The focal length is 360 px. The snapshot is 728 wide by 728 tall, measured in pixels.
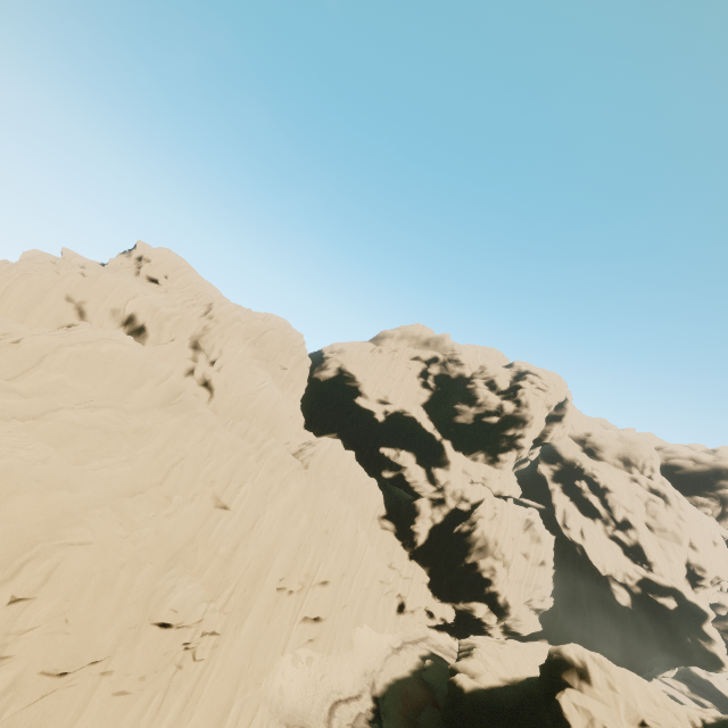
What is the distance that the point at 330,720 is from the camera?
23.2m

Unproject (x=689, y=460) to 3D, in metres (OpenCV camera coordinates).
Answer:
(65.53, 19.33, 73.19)

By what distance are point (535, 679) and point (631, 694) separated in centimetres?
526

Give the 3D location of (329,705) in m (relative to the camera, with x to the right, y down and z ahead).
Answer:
(-2.32, 22.85, 24.33)

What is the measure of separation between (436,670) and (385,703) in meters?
7.27

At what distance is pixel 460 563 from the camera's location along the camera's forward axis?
146 ft

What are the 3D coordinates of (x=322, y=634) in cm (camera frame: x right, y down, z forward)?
(-331, 2156, 2905)

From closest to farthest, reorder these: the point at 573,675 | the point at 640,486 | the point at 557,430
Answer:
the point at 573,675, the point at 557,430, the point at 640,486

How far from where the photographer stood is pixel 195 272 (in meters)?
52.2

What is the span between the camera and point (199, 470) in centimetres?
2306

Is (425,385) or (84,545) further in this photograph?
(425,385)

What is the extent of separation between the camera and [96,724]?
13.8 m

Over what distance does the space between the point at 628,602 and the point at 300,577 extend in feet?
150

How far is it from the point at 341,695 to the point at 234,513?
1566 centimetres

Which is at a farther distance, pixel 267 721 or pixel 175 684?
pixel 267 721

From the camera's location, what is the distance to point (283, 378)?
52.5 m

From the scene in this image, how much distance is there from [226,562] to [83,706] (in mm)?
8340

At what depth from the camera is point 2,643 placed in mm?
10836

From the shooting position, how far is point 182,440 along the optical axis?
898 inches

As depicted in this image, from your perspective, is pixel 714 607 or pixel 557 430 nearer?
pixel 557 430

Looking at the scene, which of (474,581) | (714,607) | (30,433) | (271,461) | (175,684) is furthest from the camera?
(714,607)

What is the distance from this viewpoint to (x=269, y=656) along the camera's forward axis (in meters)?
23.7

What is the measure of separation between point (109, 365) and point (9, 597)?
1291 centimetres
